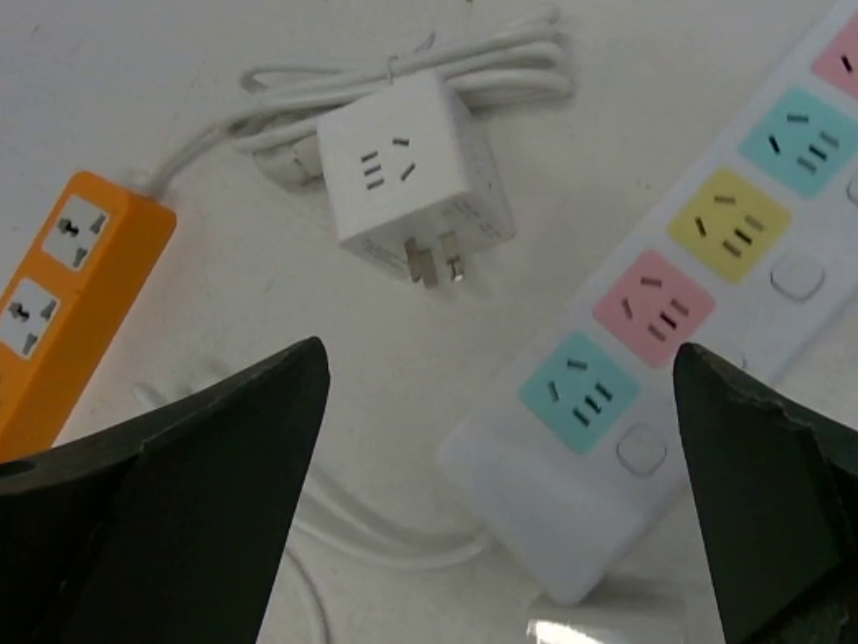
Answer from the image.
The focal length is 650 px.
If the plug at <406, 159> and the orange power strip at <70, 296> swapped places, would the plug at <406, 159> end up farther right in the picture? -> no
If the orange power strip at <70, 296> gets towed away from the middle of the image, which side goes first, right or left? -> left
Suppose you tipped the photo onto its side so its top edge faced right. Which of the orange power strip at <70, 296> or the plug at <406, 159> would sit nearer the left edge? -> the orange power strip
